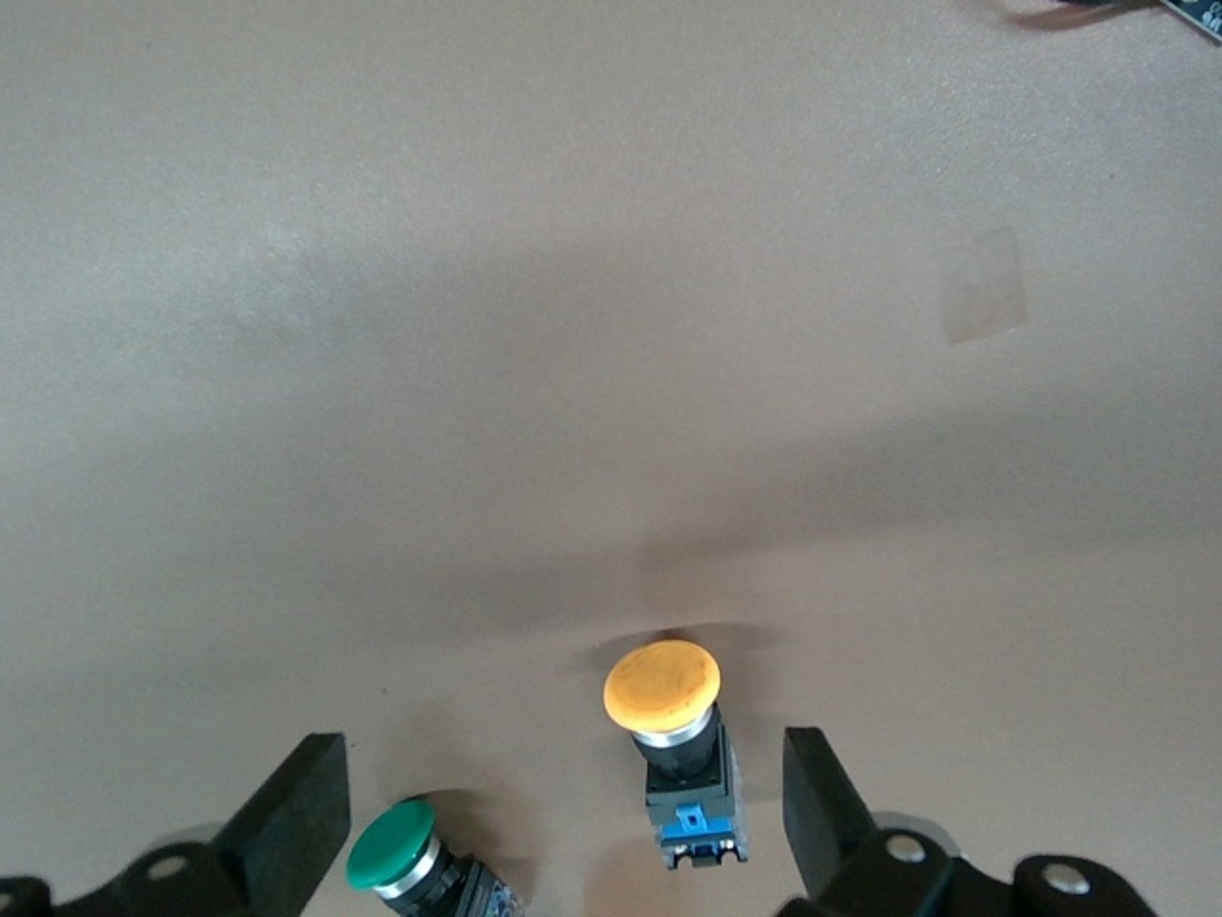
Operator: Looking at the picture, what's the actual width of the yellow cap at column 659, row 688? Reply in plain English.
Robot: My estimate is 3.8 cm.
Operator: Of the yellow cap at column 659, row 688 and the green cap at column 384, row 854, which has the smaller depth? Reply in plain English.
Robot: The yellow cap.
